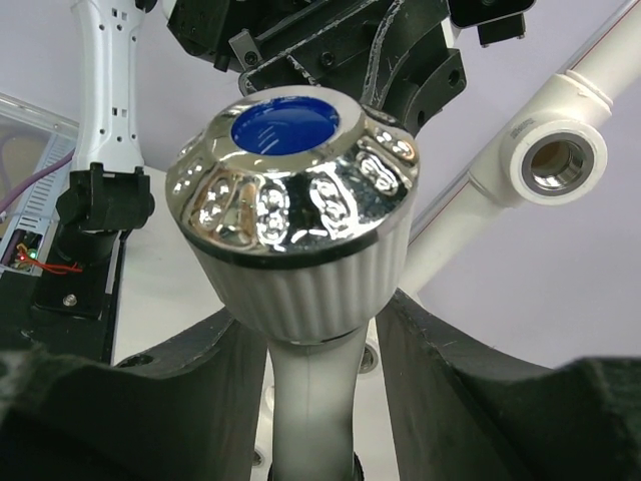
At what distance from the camera does the surface at (246, 283) appear?
Answer: I'd estimate 0.075 m.
What's the z-distance of the surface at (456, 269) from the camera?
Answer: 0.954 m or so.
Ranking the surface at (273, 340) and the knob at (291, 191) by distance from the camera, which comes out farther?
Answer: The surface at (273, 340), by depth.
i need the depth for the surface at (622, 118)
Answer: Close to 0.731 m.
How big is the depth gap between the surface at (102, 28) and the surface at (361, 90)?
Answer: The surface at (102, 28) is farther by 0.239 m.
